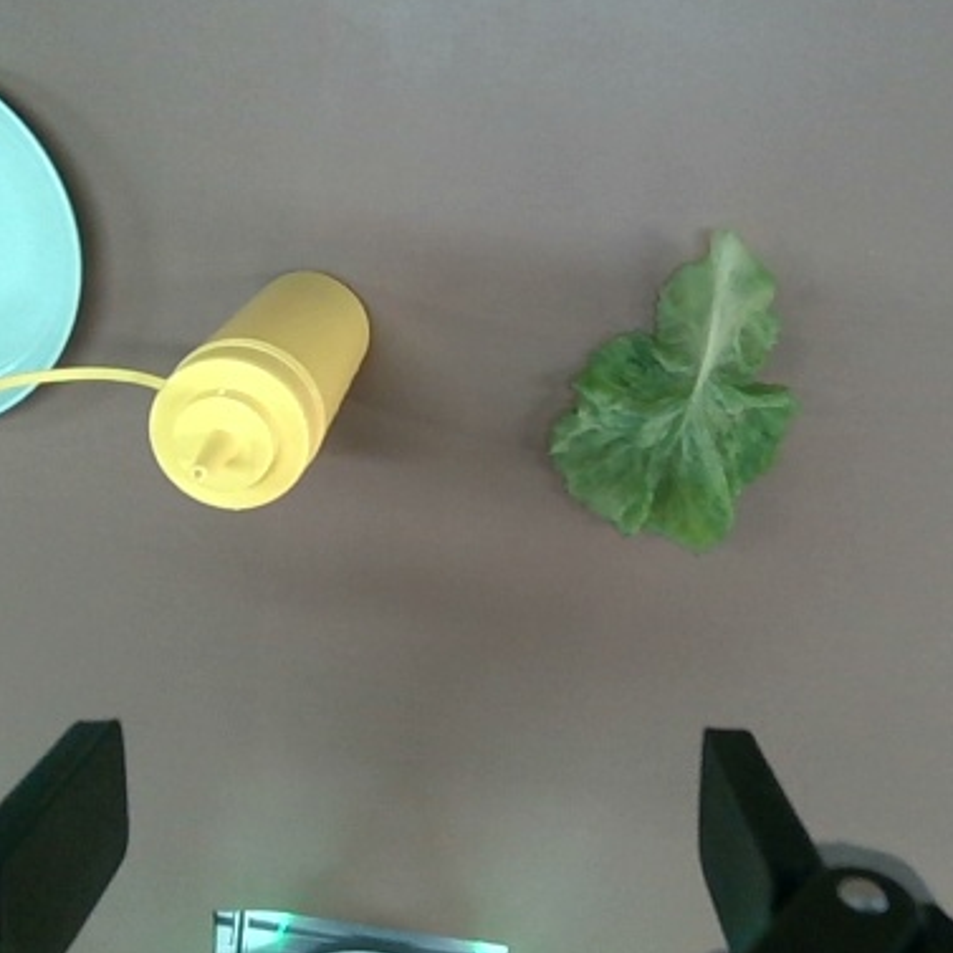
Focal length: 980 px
(1) If this photo were printed on thin paper and viewed from the printed side, on which side would the lettuce leaf be: left or right?
1: left
2: right
Solution: 2
(2) Which way must the camera pan, left or right, for the yellow squeeze bottle seen at (246, 405) to leave the frame without ever passing the middle?
1: right
2: left
Solution: 1
(3) If the image were cropped to keep only x >= width / 2, would the lettuce leaf be cut out?
1: yes
2: no
Solution: 2
